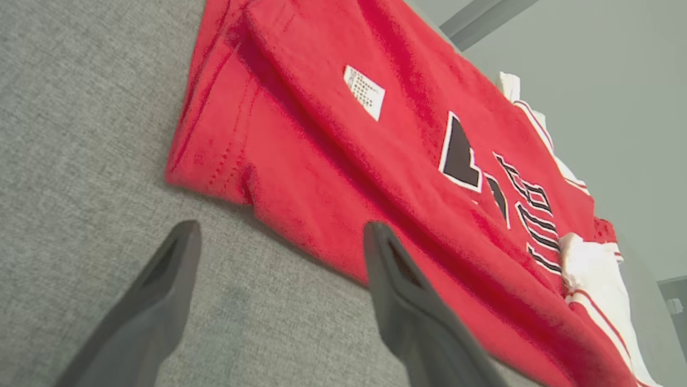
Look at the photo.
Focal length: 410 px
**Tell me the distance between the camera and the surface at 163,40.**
144 mm.

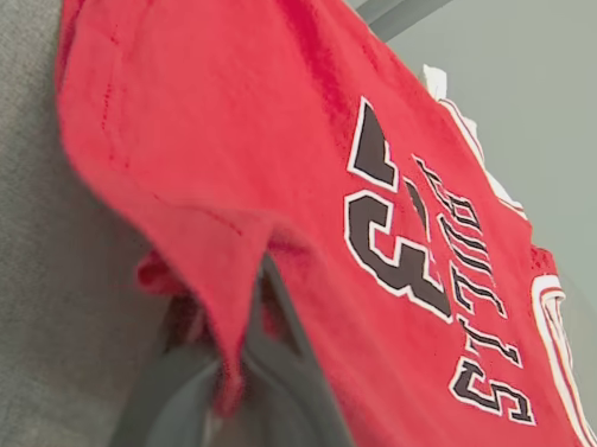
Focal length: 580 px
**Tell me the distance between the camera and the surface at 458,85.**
868 mm.

